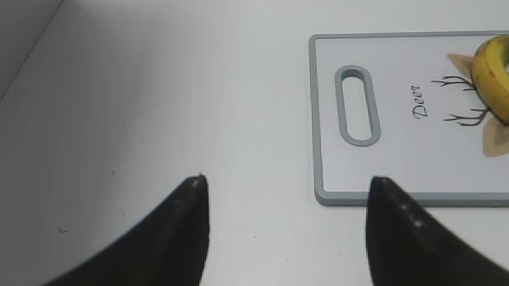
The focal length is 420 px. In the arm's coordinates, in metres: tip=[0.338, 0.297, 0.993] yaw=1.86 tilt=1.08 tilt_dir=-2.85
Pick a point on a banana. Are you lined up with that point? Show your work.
Banana: pixel (506, 100)
Going straight down, the gripper lands: below the picture
Gap right in the picture ≈ 0.213 m
Gap up in the picture ≈ 0.215 m
Picture right, in the arm's axes = (cos(yaw), sin(yaw)) = (cos(1.86), sin(1.86)) = (-0.285, 0.958)
Picture up, in the arm's axes = (-sin(yaw), cos(yaw)) = (-0.958, -0.285)
Move = gap right × picture right + gap up × picture up = 0.213 × (-0.285, 0.958) + 0.215 × (-0.958, -0.285) = (-0.267, 0.143) m
Target = tip + move = (0.338, 0.297) + (-0.267, 0.143) = (0.071, 0.440) m
Distance to move = √((-0.267)² + 0.143²) = 0.303 m
Lined up (within 0.02 m)? 0.303 ≥ 0.02, so no
